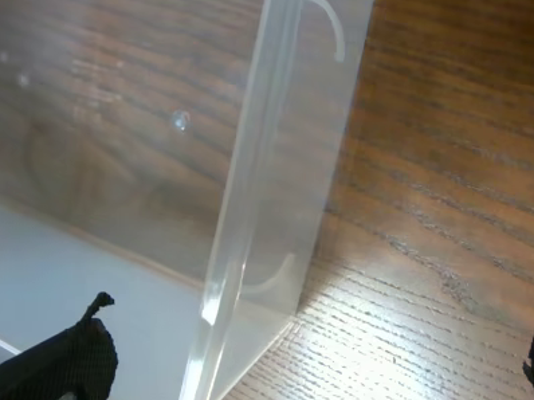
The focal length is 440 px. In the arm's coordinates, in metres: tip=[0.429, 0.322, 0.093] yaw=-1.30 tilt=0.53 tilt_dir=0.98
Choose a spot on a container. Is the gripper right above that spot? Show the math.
Container: at (124, 87)
Going straight down, the gripper lands at: (401, 268)
Offset right in the image ≈ -0.152 m
Offset up in the image ≈ 0.089 m
Image right, in the arm's axes = (cos(yaw), sin(yaw)) = (cos(-1.30), sin(-1.30)) = (0.267, -0.964)
Image up, in the arm's axes = (-sin(yaw), cos(yaw)) = (0.964, 0.267)
Move = offset right · image right + offset up · image up = -0.152 · (0.267, -0.964) + 0.089 · (0.964, 0.267) = (0.045, 0.170) m
Goal = tip + move = (0.429, 0.322) + (0.045, 0.170) = (0.474, 0.492) m
Length of the move = √(0.045² + 0.170²) = 0.176 m
Lined up (within 0.02 m)? 0.176 ≥ 0.02, so no
